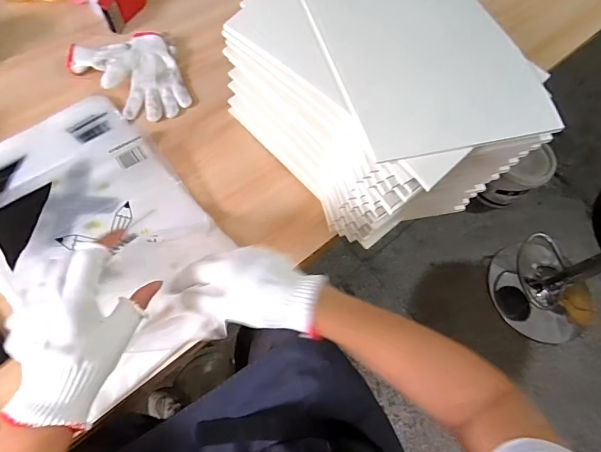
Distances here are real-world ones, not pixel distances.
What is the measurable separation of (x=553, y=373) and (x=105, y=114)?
1.673 m

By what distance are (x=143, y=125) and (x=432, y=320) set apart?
128.9 cm

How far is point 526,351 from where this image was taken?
144.6cm

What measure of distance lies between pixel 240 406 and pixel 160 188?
14.65 inches

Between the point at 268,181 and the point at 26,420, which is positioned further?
the point at 268,181

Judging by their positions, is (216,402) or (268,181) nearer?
(216,402)

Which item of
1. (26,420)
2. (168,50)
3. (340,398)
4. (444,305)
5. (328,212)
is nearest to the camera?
(26,420)

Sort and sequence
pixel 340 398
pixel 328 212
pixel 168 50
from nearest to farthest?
pixel 340 398 → pixel 328 212 → pixel 168 50

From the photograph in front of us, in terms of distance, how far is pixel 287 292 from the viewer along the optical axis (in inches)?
14.52

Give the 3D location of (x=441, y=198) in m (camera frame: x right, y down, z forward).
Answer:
(0.246, -0.047, 0.674)

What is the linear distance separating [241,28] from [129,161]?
0.283 m

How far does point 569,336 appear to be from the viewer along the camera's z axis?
65.46 inches

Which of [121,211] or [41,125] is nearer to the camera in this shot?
[121,211]

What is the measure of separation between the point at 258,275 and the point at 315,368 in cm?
28.5

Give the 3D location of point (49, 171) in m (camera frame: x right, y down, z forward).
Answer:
(-0.422, -0.092, 0.644)

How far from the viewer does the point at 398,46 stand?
619 millimetres

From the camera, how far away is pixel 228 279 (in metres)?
0.380

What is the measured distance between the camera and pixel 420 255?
5.286 ft

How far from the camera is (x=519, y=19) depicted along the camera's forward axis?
3.408 feet

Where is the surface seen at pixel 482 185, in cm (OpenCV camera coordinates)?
(31.2, -6.9, 66.4)

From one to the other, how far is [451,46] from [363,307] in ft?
1.410

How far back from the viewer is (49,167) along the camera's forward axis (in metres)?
0.648

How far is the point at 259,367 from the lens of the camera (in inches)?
24.62
